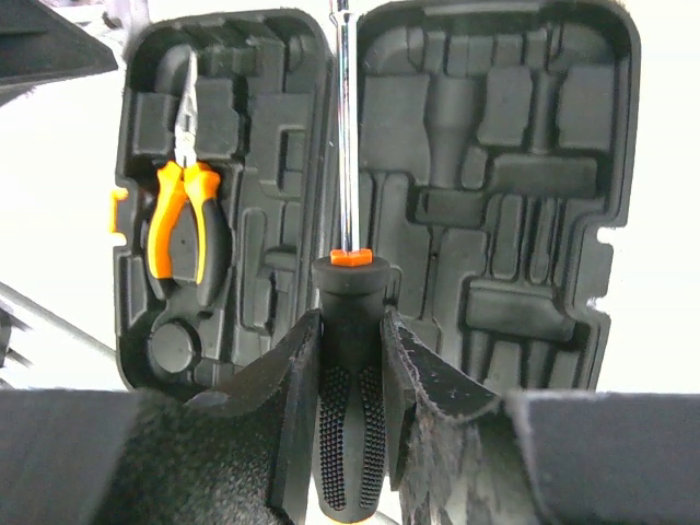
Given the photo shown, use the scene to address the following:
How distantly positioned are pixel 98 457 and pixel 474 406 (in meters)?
0.055

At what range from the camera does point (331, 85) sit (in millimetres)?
235

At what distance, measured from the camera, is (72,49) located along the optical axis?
23.3cm

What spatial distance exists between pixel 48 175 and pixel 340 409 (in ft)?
1.158

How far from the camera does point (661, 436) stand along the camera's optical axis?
0.103ft

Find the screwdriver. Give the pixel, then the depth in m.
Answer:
[350,317], 0.130 m

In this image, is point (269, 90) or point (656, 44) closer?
point (656, 44)

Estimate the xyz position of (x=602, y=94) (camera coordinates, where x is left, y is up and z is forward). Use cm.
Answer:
(-11.6, 8.1, 19.7)

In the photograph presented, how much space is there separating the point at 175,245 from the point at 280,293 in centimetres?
8.6

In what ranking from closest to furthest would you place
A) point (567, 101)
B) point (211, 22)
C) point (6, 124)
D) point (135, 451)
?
1. point (135, 451)
2. point (567, 101)
3. point (211, 22)
4. point (6, 124)

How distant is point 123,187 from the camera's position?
0.932 ft

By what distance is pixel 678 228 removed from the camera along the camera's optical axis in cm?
21.4

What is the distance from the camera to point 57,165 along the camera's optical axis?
0.347 m

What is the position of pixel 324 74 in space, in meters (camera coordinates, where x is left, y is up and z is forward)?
(0.016, 0.105, 0.232)

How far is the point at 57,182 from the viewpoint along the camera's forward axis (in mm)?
348

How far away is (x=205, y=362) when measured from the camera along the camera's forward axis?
29.4 cm

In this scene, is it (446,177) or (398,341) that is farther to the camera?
(446,177)

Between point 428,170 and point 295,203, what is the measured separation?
8.0 centimetres
